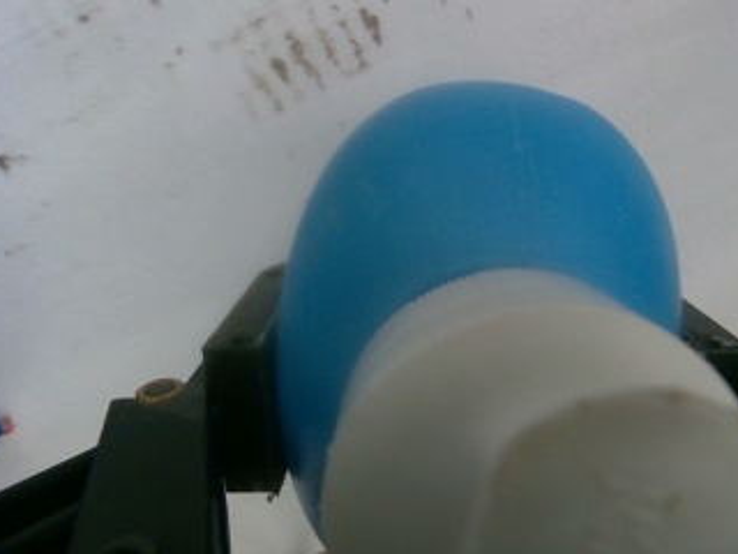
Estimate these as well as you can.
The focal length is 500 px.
Between point (x=483, y=49) and point (x=5, y=338), the one that lies farther from the camera is point (x=5, y=338).
The range from the camera to point (x=157, y=331) is 10.2 in.
The estimated depth of point (x=669, y=79) from the camera is 8.8 in.
The distance from the camera to point (x=287, y=229) comes out to 9.6 in.
Point (x=683, y=199) lies at roughly 9.3 in from the camera.
